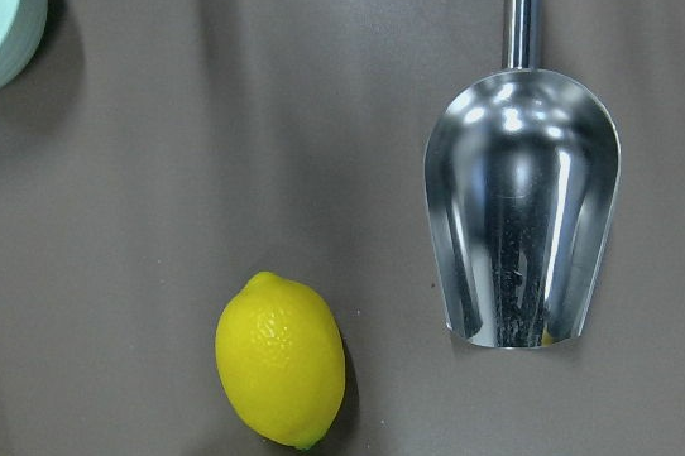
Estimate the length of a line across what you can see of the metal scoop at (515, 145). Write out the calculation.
Physical size ≈ 9.5 cm
Edges: (427, 145), (619, 145)
Size in the image = 619 - 427 = 192 px
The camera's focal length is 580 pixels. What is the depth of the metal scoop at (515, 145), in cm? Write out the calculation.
Distance from the camera = focal length · physical size / size in the image = 580 · 9.5 / 192 = 28.7 cm
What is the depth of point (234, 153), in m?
0.353
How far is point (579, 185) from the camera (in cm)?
29.4
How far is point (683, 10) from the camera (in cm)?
32.6
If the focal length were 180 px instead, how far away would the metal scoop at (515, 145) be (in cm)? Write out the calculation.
Distance from the camera = focal length · physical size / size in the image = 180 · 9.5 / 192 = 8.9 cm
